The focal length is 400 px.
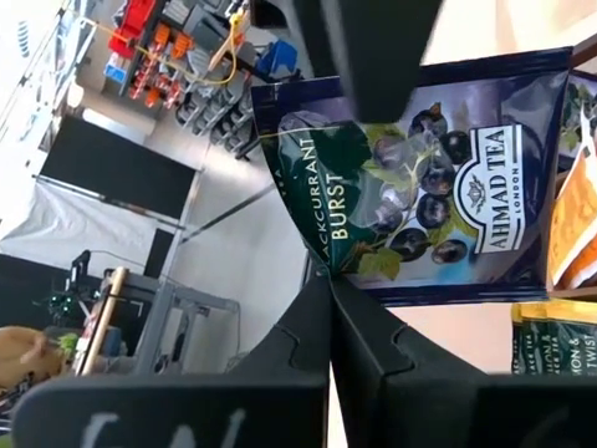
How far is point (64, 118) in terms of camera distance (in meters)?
4.526

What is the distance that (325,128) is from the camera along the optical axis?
0.098 m

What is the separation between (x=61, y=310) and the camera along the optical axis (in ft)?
9.205

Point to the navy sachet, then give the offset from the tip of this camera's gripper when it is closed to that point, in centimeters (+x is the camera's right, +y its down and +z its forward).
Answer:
(427,174), offset (2.3, -3.2, -0.9)

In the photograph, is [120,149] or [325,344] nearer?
[325,344]

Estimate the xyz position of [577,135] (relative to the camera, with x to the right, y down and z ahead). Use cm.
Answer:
(17.3, -5.5, 25.0)

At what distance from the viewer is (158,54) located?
2689 millimetres

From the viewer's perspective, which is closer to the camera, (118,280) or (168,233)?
(118,280)

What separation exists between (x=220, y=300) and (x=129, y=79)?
1.837 metres

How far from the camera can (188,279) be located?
414.7cm

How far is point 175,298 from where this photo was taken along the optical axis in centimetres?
273.3

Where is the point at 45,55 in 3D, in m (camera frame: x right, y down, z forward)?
(-2.845, -1.894, 4.458)

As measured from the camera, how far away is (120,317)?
105.33 inches

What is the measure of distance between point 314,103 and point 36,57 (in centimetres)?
549.1

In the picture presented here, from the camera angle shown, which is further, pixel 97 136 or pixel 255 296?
pixel 97 136

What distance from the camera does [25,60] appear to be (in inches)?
169.10

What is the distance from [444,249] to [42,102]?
5354 mm

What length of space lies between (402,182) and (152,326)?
9.177ft
